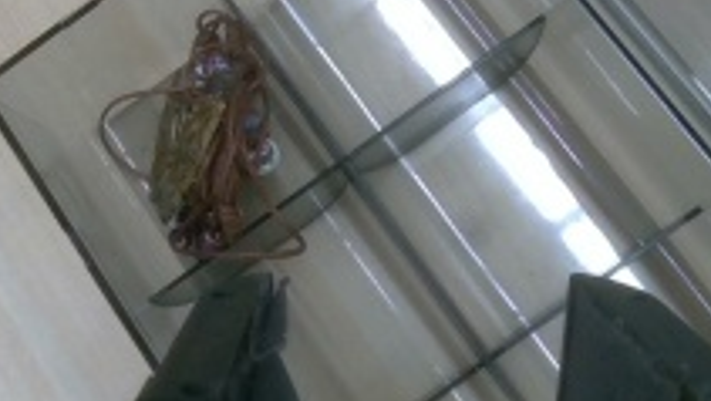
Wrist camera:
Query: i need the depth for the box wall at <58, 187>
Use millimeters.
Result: Somewhere near 214 mm.
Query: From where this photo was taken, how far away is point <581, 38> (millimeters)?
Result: 206 mm from the camera.
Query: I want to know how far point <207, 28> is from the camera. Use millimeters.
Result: I'd say 199 mm.
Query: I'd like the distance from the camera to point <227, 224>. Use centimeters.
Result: Depth: 17.9 cm.
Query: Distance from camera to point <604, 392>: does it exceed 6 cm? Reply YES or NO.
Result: YES
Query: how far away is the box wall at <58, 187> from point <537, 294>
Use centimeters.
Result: The distance is about 13.9 cm.
